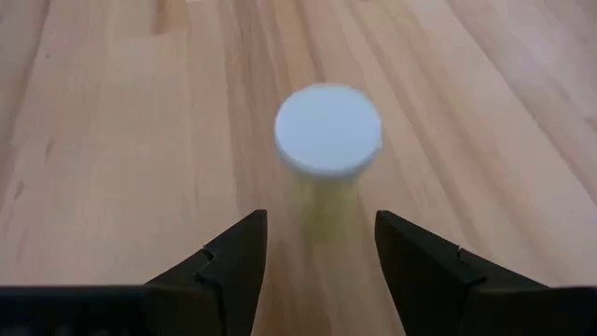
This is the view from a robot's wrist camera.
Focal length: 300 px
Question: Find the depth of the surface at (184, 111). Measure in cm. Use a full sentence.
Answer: Along the camera's viewing axis, the surface at (184, 111) is 15.8 centimetres out.

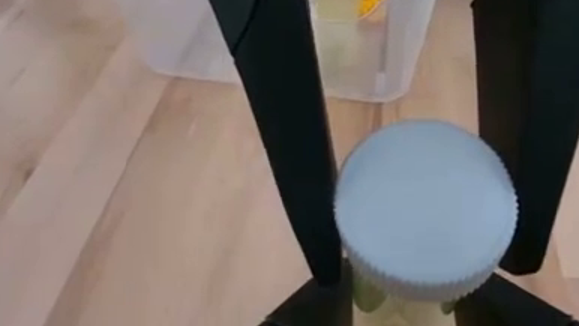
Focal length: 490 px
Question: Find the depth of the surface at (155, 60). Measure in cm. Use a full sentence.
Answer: Along the camera's viewing axis, the surface at (155, 60) is 32.9 centimetres out.

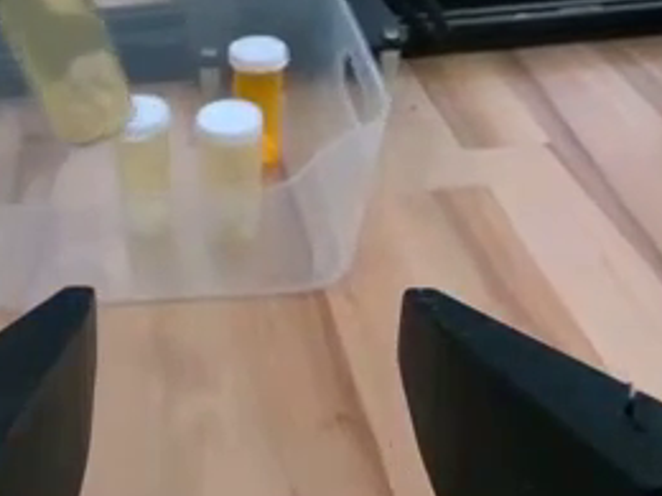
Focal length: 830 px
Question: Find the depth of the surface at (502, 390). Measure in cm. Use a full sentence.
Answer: Along the camera's viewing axis, the surface at (502, 390) is 8.5 centimetres out.

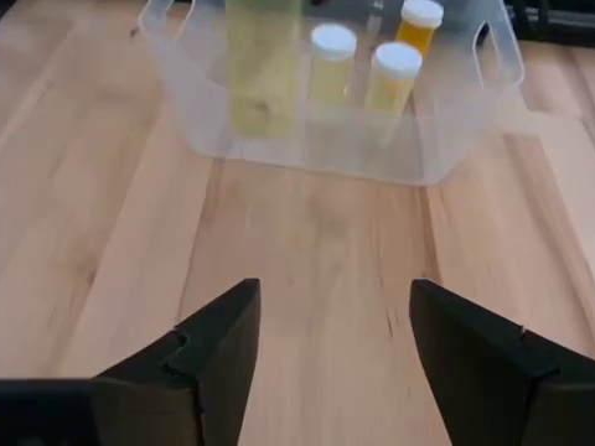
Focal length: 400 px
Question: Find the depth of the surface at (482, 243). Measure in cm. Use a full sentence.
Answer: Along the camera's viewing axis, the surface at (482, 243) is 23.7 centimetres out.

